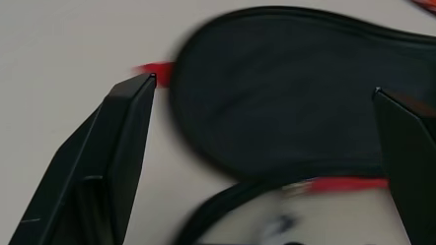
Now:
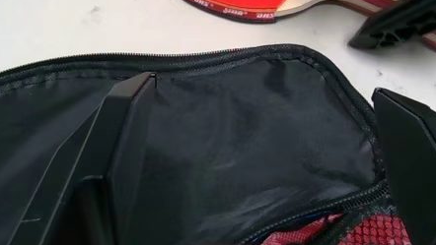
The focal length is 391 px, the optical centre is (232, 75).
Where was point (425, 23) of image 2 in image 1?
out of view
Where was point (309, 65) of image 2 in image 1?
out of view
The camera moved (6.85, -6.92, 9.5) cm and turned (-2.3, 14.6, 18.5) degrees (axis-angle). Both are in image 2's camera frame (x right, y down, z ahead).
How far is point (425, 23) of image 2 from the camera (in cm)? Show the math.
Same point in image 1: out of view, so can't triangulate
Depth by eye ≈ 23.4 cm
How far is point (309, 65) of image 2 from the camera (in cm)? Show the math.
Same point in image 1: out of view, so can't triangulate
Depth by eye ≈ 25.9 cm
